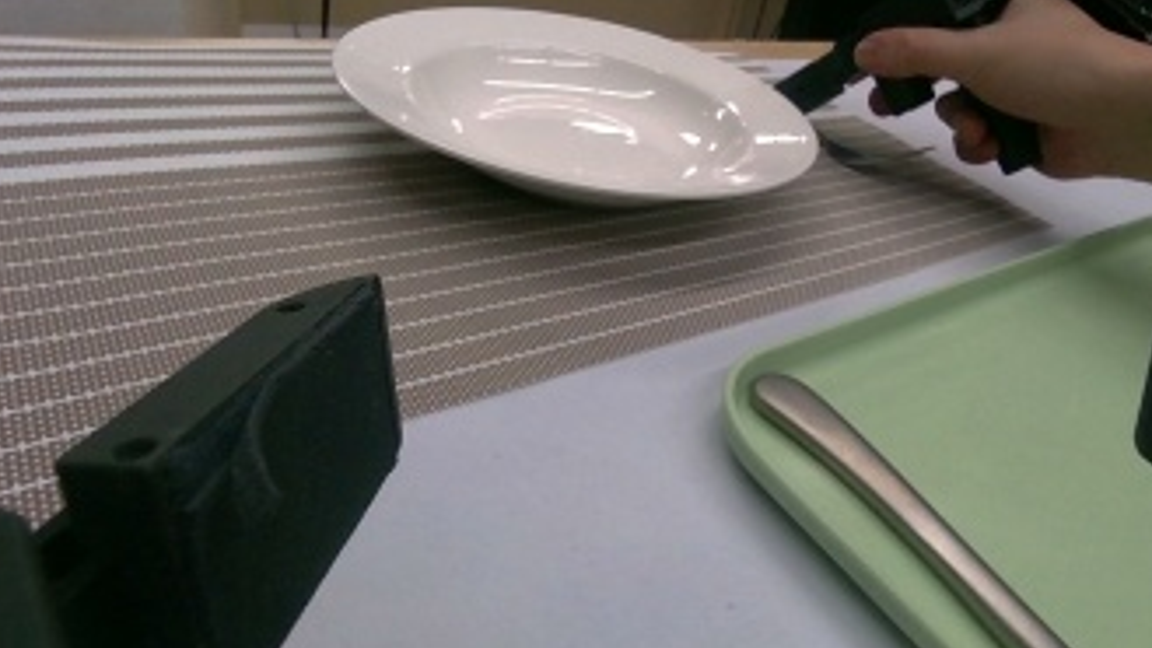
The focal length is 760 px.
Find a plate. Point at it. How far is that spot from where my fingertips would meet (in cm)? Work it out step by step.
Where the fingertips would meet: at (753, 304), depth ≈ 11.2 cm
Plate: at (579, 99), depth ≈ 39.7 cm
Forward = object depth - fingertip depth = 39.7 - 11.2 = 28.5 cm
Right of the fingertips ≈ -6.5 cm
Down from the fingertips ≈ -10.2 cm
Total distance = √(forward² + right² + down²) = √(28.5² + (-6.5)² + (-10.2)²) = 31.0 cm
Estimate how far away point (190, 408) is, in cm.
6.1
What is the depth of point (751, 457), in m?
0.202
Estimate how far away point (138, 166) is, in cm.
27.2
